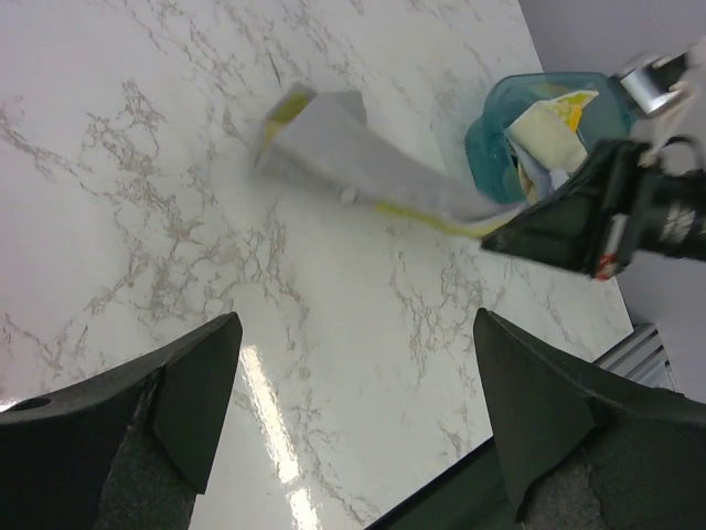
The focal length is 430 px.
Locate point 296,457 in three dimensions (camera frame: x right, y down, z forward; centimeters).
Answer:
(-6.0, 18.1, 41.0)

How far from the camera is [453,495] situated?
1.600 ft

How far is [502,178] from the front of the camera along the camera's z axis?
1.733 ft

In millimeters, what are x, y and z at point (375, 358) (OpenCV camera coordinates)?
(18, 100, 474)

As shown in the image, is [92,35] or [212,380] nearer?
[212,380]

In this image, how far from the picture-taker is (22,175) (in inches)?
13.44

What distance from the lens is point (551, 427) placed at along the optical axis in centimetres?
9.0

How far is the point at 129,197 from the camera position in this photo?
1.242ft

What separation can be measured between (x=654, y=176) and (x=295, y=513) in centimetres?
40.9

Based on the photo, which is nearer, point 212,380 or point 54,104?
point 212,380

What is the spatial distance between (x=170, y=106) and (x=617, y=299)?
2.403 feet

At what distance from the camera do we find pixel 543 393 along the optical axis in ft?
0.308

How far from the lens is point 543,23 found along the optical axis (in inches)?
31.17

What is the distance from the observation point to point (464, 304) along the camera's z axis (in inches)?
21.86

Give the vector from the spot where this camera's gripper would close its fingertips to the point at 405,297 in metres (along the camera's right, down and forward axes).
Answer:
(0.056, 0.017, 0.360)

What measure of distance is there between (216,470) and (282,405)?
0.078 metres

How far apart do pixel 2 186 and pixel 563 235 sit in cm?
43.8

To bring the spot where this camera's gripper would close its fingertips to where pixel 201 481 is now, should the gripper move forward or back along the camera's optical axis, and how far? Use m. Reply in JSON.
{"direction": "back", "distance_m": 0.036}

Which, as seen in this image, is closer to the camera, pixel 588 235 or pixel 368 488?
pixel 588 235

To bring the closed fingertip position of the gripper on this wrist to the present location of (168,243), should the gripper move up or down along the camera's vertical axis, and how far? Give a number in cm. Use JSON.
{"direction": "up", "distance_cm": 4.0}

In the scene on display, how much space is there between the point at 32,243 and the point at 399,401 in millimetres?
374

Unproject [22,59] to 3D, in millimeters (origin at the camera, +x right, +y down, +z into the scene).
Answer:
(-281, -173, 357)

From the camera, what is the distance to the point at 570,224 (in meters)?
0.326

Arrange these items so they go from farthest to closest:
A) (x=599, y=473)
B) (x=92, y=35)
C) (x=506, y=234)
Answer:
(x=92, y=35) > (x=506, y=234) > (x=599, y=473)

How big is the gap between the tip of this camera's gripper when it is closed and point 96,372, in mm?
291

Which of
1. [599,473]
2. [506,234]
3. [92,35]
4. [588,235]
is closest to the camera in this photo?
[599,473]

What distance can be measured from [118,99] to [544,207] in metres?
0.381
